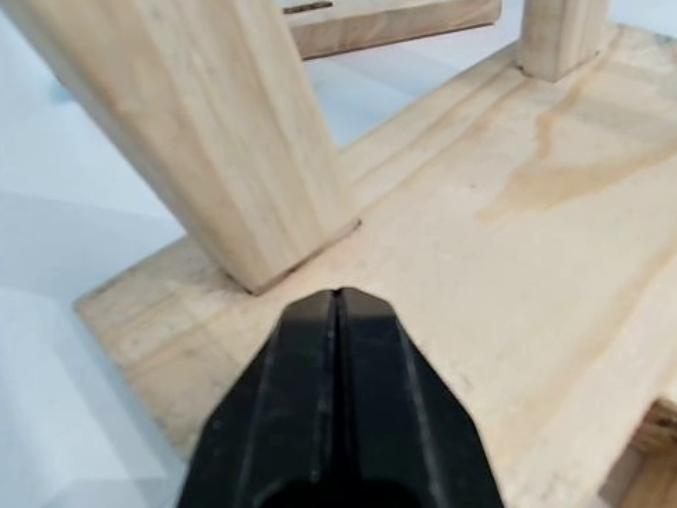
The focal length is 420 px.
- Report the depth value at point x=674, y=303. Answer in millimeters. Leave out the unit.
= 104
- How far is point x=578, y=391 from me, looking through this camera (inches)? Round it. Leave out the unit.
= 4
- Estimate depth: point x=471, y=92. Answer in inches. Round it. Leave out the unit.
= 7
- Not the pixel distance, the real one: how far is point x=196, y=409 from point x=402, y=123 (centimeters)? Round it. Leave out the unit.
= 13
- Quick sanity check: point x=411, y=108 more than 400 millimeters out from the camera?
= nope
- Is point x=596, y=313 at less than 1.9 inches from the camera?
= nope
